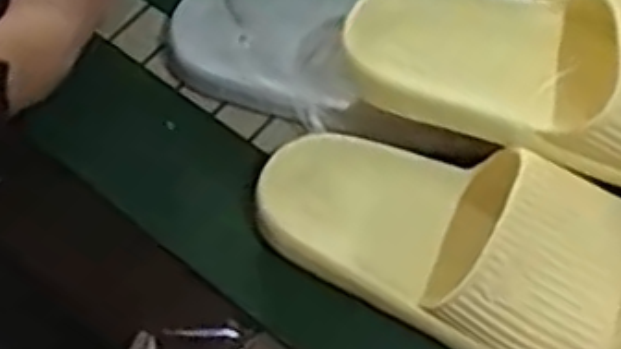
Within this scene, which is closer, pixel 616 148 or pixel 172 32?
pixel 616 148

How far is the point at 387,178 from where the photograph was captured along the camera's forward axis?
1.983ft

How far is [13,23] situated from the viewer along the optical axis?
0.530 m

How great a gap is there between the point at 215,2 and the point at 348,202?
16.6cm

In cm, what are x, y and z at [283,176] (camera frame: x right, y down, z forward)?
(-1.5, 0.1, 60.0)

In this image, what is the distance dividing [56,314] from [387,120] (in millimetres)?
784

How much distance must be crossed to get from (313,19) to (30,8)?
183mm

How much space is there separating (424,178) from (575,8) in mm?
128

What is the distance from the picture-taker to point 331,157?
604 mm

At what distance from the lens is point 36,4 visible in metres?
0.536

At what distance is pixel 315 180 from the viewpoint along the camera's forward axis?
0.604 metres

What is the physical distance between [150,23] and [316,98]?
0.147m

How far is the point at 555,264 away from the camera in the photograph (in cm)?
52.7

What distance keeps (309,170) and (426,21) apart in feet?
0.355

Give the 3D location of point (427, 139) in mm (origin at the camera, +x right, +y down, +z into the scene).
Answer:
(67, -20, 597)

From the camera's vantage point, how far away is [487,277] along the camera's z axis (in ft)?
1.711

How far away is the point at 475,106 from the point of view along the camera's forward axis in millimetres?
564

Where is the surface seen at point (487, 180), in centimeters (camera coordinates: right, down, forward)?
(9.6, 0.3, 56.4)

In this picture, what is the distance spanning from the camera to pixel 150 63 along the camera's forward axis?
2.178 feet

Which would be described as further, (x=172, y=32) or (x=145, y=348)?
(x=172, y=32)
